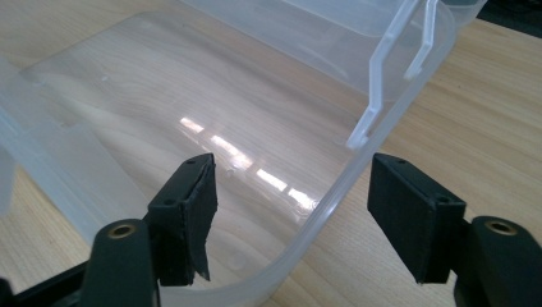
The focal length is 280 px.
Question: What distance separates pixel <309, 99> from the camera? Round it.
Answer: 25 centimetres

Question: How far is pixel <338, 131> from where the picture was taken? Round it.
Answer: 23 centimetres

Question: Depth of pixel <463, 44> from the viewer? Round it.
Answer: 29 centimetres

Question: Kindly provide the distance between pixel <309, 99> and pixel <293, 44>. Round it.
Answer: 8 centimetres

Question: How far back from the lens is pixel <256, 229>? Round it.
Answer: 18 centimetres

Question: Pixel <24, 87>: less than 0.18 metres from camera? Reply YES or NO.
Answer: NO

